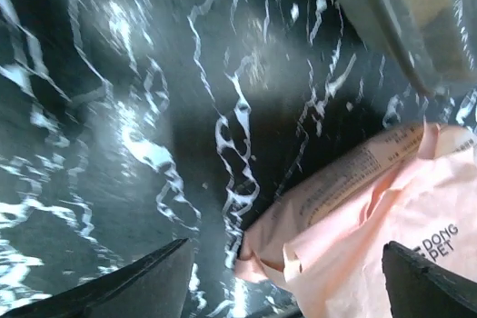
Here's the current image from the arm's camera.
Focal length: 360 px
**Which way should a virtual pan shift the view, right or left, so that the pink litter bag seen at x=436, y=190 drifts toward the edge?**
Left.

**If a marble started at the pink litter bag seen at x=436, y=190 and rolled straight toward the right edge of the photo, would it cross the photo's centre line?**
No.

